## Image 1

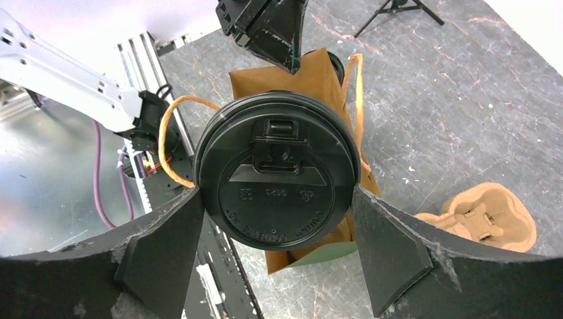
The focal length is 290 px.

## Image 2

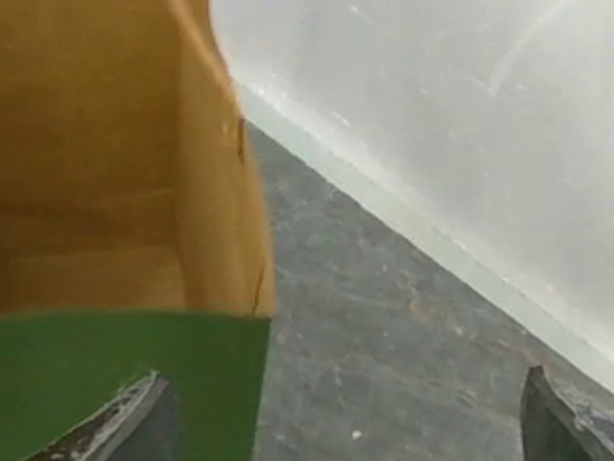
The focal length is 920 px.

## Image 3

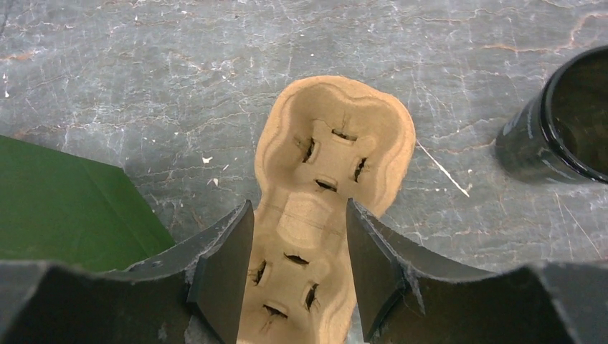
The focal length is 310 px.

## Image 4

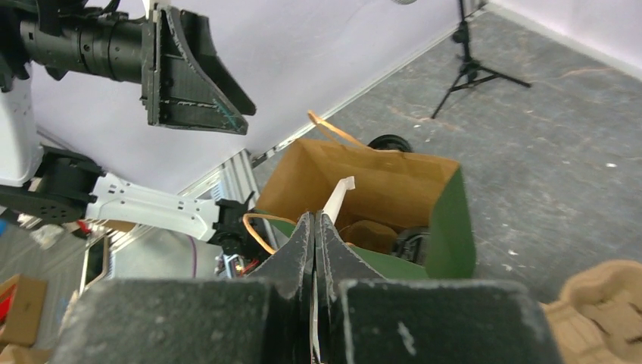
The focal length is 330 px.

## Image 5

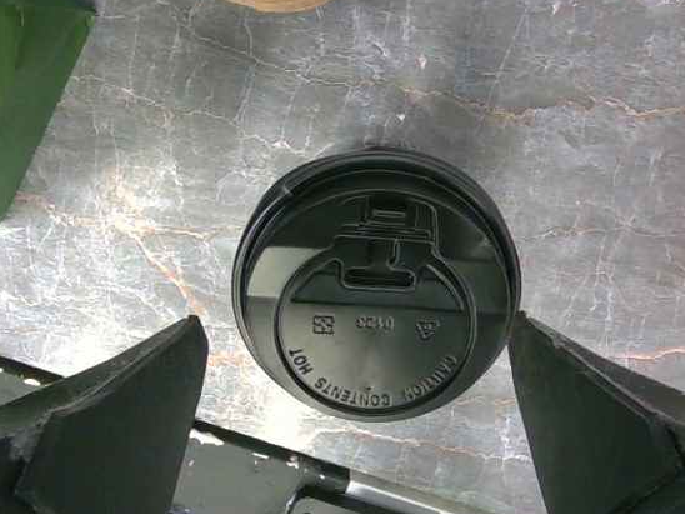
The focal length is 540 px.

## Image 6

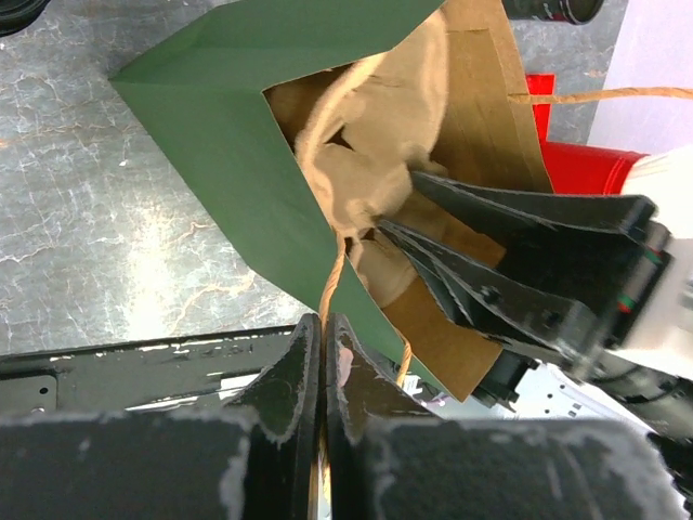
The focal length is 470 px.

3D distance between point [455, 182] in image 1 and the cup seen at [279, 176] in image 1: 48.5 cm
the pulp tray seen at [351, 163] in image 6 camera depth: 26.8 cm
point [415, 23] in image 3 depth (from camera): 31.9 cm
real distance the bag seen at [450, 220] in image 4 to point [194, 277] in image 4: 60.4 cm
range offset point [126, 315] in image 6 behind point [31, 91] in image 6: 9.0 cm
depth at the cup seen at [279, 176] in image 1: 14.1 cm
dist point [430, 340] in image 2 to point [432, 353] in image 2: 0.8 cm
